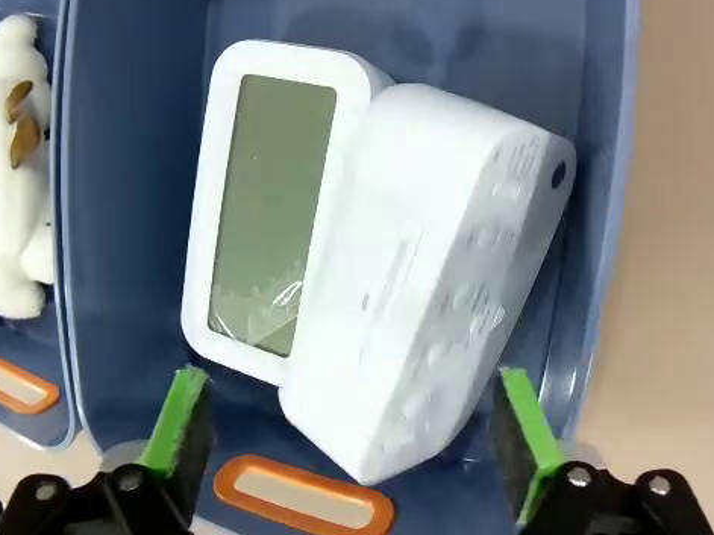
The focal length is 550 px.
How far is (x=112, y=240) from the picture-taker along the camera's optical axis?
0.757 ft

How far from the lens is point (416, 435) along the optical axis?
19.4cm

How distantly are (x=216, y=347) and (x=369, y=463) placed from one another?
0.287 ft

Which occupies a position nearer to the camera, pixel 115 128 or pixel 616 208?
pixel 616 208

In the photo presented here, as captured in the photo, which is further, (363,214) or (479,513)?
(479,513)

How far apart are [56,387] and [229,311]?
152 millimetres

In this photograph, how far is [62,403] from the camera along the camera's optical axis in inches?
11.02

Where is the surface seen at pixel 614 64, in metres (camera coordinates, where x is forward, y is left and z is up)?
(0.138, -0.074, 0.057)

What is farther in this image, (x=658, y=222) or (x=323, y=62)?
(x=658, y=222)

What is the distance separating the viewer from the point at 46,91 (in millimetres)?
278

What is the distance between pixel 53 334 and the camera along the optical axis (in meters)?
0.342

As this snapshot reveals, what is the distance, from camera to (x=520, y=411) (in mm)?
118

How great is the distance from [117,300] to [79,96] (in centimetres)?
9.6

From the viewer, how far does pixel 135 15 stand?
8.38 inches

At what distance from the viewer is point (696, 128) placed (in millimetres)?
202

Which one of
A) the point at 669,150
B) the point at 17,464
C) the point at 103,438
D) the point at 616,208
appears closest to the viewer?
the point at 616,208

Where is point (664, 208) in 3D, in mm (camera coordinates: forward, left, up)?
(214, -135, 24)

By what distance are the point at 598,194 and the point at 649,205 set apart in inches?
3.17

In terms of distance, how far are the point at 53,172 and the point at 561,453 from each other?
205 millimetres

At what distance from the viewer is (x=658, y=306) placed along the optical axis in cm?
22.3

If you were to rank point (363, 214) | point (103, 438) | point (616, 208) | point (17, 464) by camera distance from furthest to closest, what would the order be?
1. point (17, 464)
2. point (103, 438)
3. point (363, 214)
4. point (616, 208)

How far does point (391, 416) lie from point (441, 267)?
5.5cm

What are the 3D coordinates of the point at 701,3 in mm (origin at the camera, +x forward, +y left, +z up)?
(187, -152, 112)
